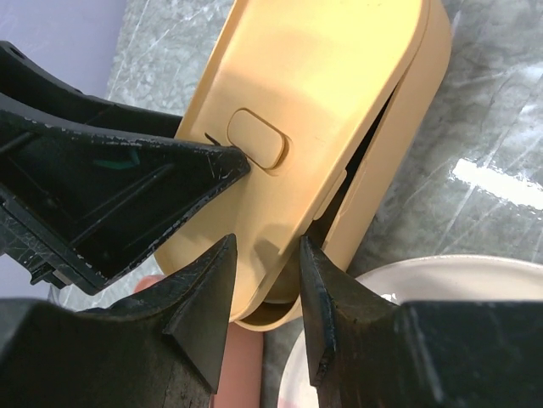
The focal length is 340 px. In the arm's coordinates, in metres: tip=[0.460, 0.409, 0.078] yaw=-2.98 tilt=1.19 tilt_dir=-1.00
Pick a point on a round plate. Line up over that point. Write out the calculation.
Round plate: at (451, 276)
Going straight down, the gripper lands at: (268, 243)
Gap right in the picture ≈ 0.061 m
Gap up in the picture ≈ -0.014 m
Picture right, in the arm's axes = (cos(yaw), sin(yaw)) = (cos(-2.98), sin(-2.98)) = (-0.987, -0.161)
Picture up, in the arm's axes = (-sin(yaw), cos(yaw)) = (0.161, -0.987)
Move = gap right × picture right + gap up × picture up = 0.061 × (-0.987, -0.161) + (-0.014) × (0.161, -0.987) = (-0.062, 0.004) m
Goal = tip + move = (0.460, 0.409) + (-0.062, 0.004) = (0.398, 0.413) m
Distance to move = √((-0.062)² + 0.004²) = 0.062 m
Lined up already (within 0.02 m)? 0.062 ≥ 0.02, so no
